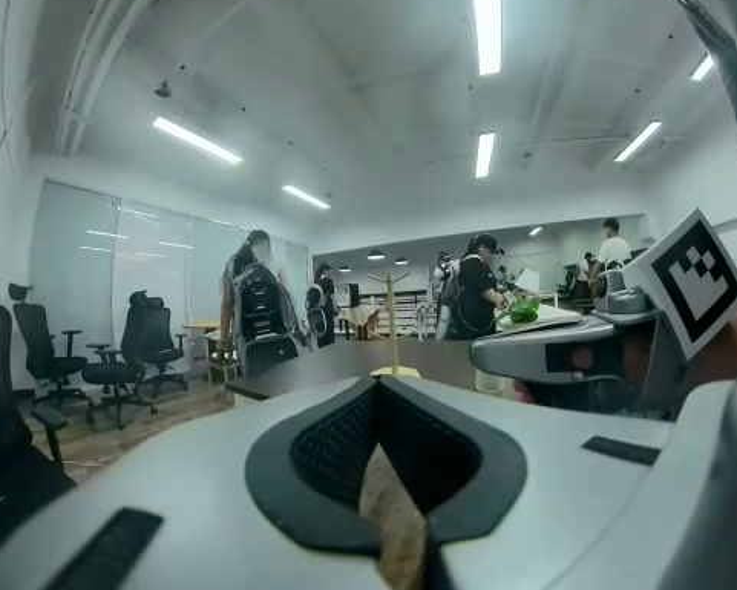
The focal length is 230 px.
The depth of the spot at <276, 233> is 480.6 cm.
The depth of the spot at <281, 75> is 204.9 cm.
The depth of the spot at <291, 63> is 188.6 cm.
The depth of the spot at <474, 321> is 179.5 cm.
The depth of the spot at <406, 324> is 580.1 cm.
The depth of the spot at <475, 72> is 199.3 cm.
